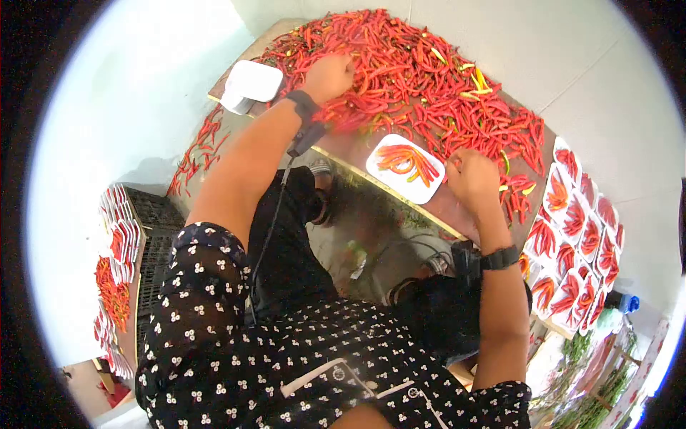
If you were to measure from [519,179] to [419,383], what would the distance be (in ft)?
1.391

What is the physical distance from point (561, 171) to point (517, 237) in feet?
0.772

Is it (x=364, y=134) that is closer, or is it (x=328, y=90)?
(x=328, y=90)

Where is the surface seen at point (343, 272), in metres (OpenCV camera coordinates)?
(-0.060, 0.144, 0.683)

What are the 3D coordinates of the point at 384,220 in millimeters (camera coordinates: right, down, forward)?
(67, -22, 679)

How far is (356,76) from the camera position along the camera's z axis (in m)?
0.394

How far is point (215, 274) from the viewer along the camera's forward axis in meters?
0.147

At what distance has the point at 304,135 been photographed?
0.303 meters

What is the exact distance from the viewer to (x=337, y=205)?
0.692 meters

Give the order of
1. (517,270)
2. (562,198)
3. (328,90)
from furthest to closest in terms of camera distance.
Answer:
(562,198), (328,90), (517,270)

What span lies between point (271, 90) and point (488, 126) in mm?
500

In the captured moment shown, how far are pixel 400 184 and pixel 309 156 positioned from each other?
0.433m

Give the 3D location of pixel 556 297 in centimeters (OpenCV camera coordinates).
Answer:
(50.1, 18.3, 37.6)

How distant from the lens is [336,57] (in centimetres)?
28.5

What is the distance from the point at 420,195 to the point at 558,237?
0.370 metres

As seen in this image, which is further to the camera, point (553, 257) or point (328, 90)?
point (553, 257)

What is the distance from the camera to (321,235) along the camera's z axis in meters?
0.693

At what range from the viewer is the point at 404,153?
38.7 cm

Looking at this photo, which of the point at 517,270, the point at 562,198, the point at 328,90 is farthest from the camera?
the point at 562,198

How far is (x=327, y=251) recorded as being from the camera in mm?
691

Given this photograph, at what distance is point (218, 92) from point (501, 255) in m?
0.818

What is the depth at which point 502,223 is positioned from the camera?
259 millimetres
